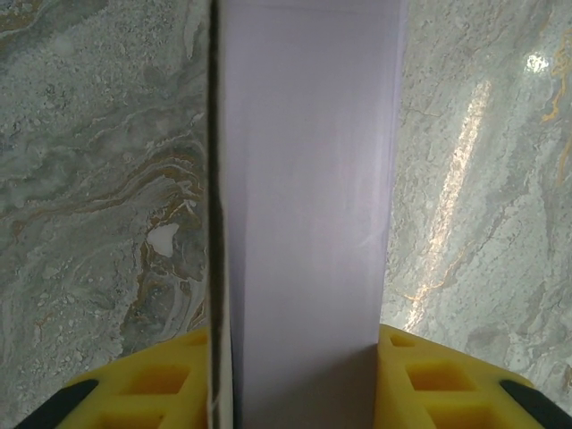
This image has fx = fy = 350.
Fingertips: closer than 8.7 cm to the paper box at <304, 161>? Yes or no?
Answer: yes
